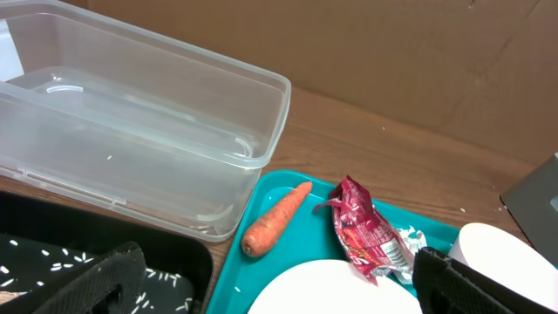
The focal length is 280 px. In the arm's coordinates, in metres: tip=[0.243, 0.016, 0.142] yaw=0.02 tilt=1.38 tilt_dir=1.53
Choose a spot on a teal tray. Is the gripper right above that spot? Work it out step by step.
Teal tray: pixel (309, 242)
Going straight down, the gripper lands: below the image
Gap right in the image ≈ 0.080 m
Gap up in the image ≈ 0.125 m
Image right, in the arm's axes = (cos(yaw), sin(yaw)) = (cos(0.02), sin(0.02)) = (1.000, 0.020)
Image up, in the arm's axes = (-sin(yaw), cos(yaw)) = (-0.020, 1.000)
Move = gap right · image right + gap up · image up = 0.080 · (1.000, 0.020) + 0.125 · (-0.020, 1.000) = (0.077, 0.127) m
Target = tip + move = (0.243, 0.016) + (0.077, 0.127) = (0.320, 0.143) m
Distance to move = √(0.077² + 0.127²) = 0.149 m
Lined up (within 0.02 m)? 0.149 ≥ 0.02, so no
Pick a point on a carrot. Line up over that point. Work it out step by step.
Carrot: pixel (262, 235)
Going straight down, the gripper lands: below the image
Gap right in the image ≈ 0.023 m
Gap up in the image ≈ 0.103 m
Image right, in the arm's axes = (cos(yaw), sin(yaw)) = (cos(0.02), sin(0.02)) = (1.000, 0.020)
Image up, in the arm's axes = (-sin(yaw), cos(yaw)) = (-0.020, 1.000)
Move = gap right · image right + gap up · image up = 0.023 · (1.000, 0.020) + 0.103 · (-0.020, 1.000) = (0.021, 0.103) m
Target = tip + move = (0.243, 0.016) + (0.021, 0.103) = (0.264, 0.119) m
Distance to move = √(0.021² + 0.103²) = 0.105 m
Already lined up (within 0.02 m)? 0.105 ≥ 0.02, so no
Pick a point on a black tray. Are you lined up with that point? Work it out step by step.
Black tray: pixel (51, 223)
Going straight down, the gripper lands: below the image
Gap right in the image ≈ -0.139 m
Gap up in the image ≈ 0.083 m
Image right, in the arm's axes = (cos(yaw), sin(yaw)) = (cos(0.02), sin(0.02)) = (1.000, 0.020)
Image up, in the arm's axes = (-sin(yaw), cos(yaw)) = (-0.020, 1.000)
Move = gap right · image right + gap up · image up = -0.139 · (1.000, 0.020) + 0.083 · (-0.020, 1.000) = (-0.141, 0.080) m
Target = tip + move = (0.243, 0.016) + (-0.141, 0.080) = (0.102, 0.096) m
Distance to move = √((-0.141)² + 0.080²) = 0.162 m
Lined up (within 0.02 m)? 0.162 ≥ 0.02, so no
